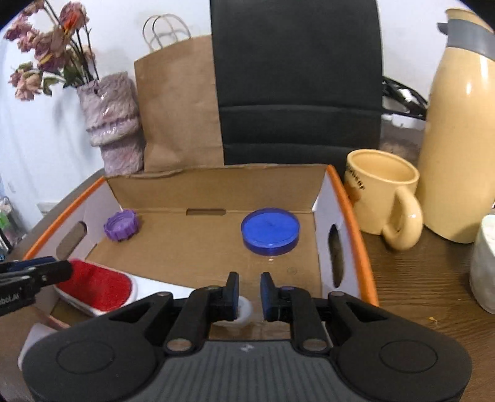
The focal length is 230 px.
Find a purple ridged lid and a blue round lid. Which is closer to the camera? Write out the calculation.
Purple ridged lid: at (122, 224), depth ≈ 28.1 cm
Blue round lid: at (269, 230), depth ≈ 25.5 cm
Comparison: 25.5 < 28.1
Closer: blue round lid
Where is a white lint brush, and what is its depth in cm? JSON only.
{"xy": [99, 284], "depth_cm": 18.7}
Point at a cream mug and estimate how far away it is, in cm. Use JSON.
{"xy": [380, 191], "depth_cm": 21.7}
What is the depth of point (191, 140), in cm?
40.0
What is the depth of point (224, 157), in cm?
38.4
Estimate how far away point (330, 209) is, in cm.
22.3
